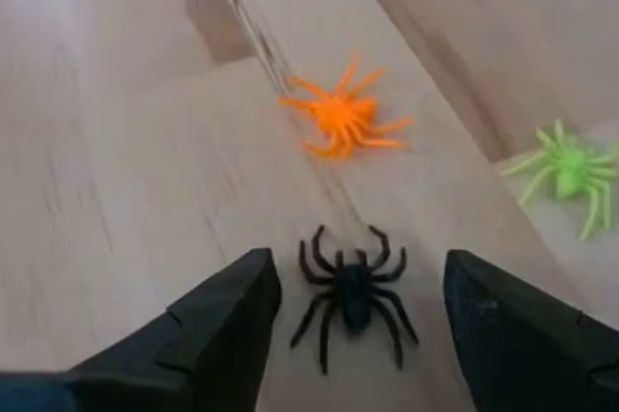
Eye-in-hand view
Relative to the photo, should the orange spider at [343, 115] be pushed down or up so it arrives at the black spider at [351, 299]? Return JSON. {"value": "down"}
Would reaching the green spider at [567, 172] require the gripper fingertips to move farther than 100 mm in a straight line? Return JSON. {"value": false}
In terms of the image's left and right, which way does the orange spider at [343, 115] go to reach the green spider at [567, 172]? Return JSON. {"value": "right"}
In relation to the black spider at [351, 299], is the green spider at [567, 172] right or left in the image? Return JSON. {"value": "right"}
